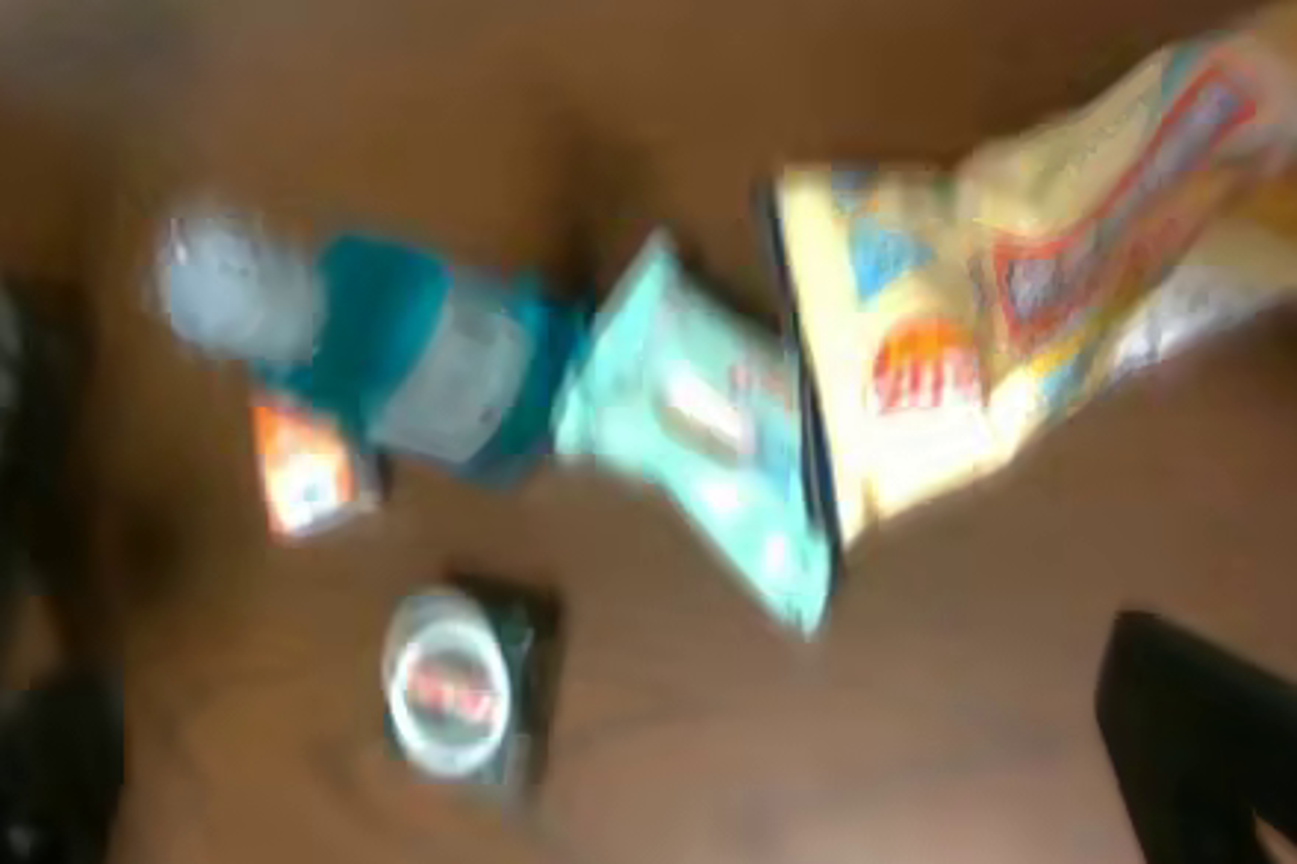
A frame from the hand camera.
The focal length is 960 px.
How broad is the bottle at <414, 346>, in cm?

5.8 cm

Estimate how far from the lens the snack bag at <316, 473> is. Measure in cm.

41.5 cm

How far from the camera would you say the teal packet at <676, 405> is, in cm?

33.5 cm

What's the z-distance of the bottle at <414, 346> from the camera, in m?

0.310 m

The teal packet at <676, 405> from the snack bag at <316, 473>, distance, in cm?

17.2 cm

